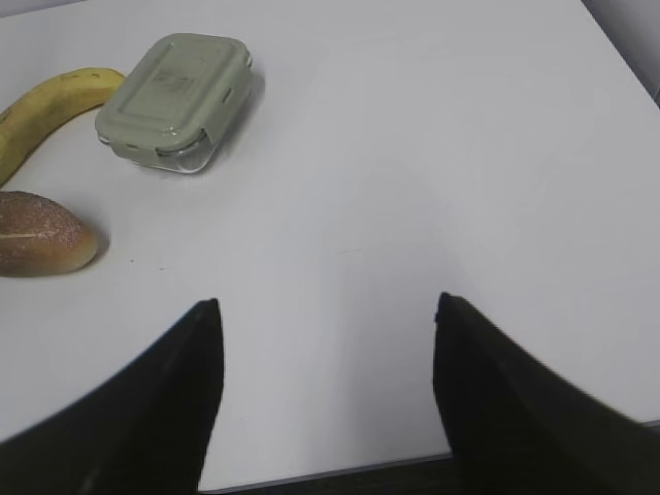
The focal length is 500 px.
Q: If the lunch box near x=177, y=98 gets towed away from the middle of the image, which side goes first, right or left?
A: left
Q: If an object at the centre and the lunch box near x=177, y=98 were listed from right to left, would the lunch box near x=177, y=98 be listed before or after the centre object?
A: after
